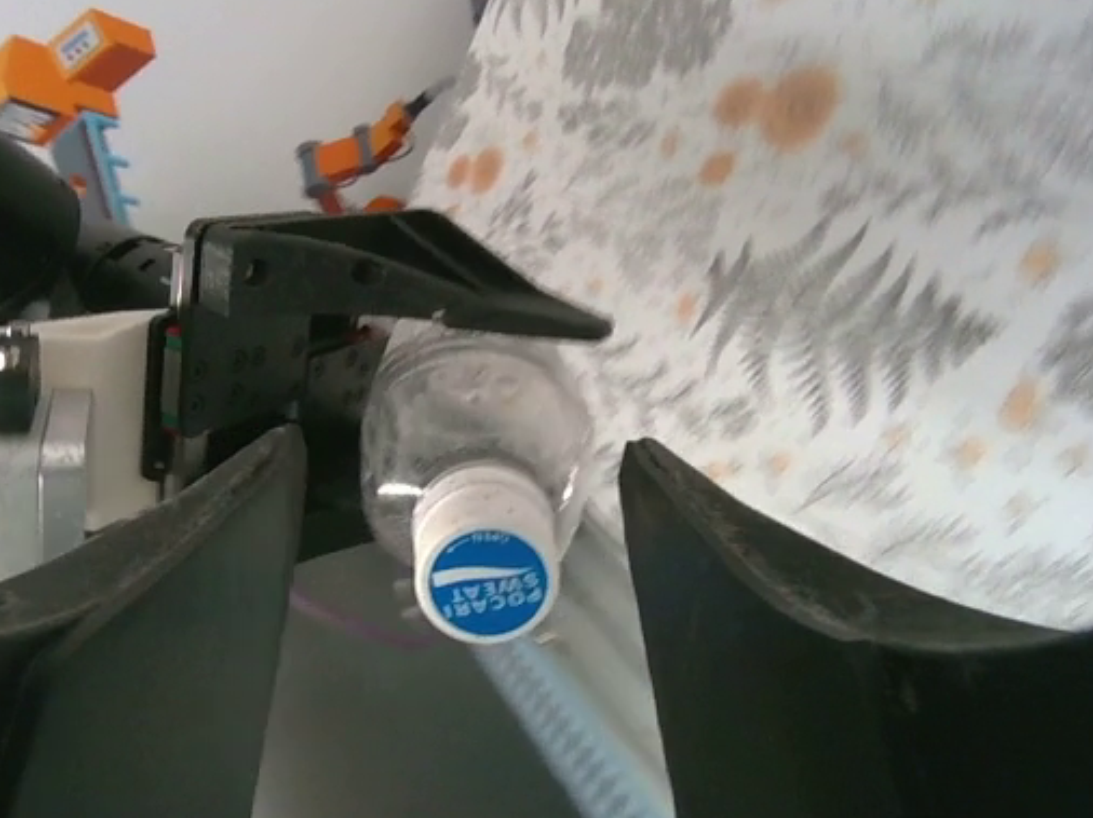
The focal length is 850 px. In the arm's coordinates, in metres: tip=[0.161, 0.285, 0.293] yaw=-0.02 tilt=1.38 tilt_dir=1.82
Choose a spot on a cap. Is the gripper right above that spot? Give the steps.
Cap: at (487, 579)
Spot straight below the gripper: (1091, 568)
Error right in the image ≈ -0.021 m
Error up in the image ≈ -0.019 m
Image right, in the arm's axes = (cos(yaw), sin(yaw)) = (cos(-0.02), sin(-0.02)) = (1.000, -0.020)
Image up, in the arm's axes = (-sin(yaw), cos(yaw)) = (0.020, 1.000)
Move = error right × image right + error up × image up = -0.021 × (1.000, -0.020) + (-0.019) × (0.020, 1.000) = (-0.021, -0.019) m
Target = tip + move = (0.161, 0.285) + (-0.021, -0.019) = (0.140, 0.266) m
Distance to move = √((-0.021)² + (-0.019)²) = 0.028 m
Lined up (within 0.02 m)? 0.028 ≥ 0.02, so no
